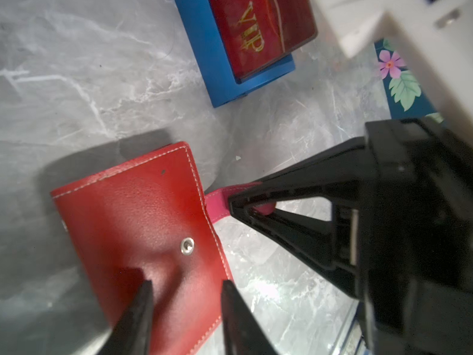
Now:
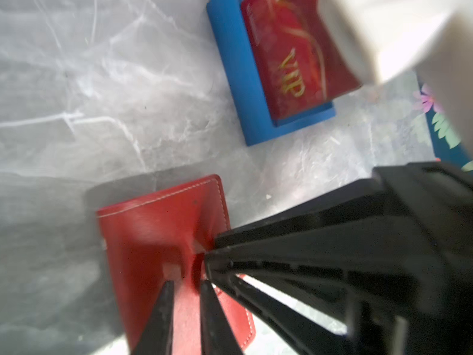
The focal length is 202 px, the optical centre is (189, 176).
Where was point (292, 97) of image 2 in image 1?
[253, 52]
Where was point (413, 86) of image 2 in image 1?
[372, 54]
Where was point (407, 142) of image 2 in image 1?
[366, 106]
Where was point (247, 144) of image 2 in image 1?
[214, 105]
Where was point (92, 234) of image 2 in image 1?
[52, 199]
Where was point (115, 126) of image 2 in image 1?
[67, 85]
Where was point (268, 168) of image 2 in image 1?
[236, 130]
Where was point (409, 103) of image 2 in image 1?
[368, 70]
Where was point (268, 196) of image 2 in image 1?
[238, 158]
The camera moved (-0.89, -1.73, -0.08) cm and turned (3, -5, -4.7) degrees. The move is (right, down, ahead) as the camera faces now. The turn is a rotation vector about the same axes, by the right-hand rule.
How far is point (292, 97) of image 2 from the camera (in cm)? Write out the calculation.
Same point in image 1: (253, 52)
Lens distortion: small, but non-square pixels can throw off triangulation
Depth by eye: about 14.3 cm
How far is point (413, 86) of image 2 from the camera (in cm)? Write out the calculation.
Same point in image 1: (372, 54)
Lens distortion: small, but non-square pixels can throw off triangulation
Depth by eye: about 36.8 cm
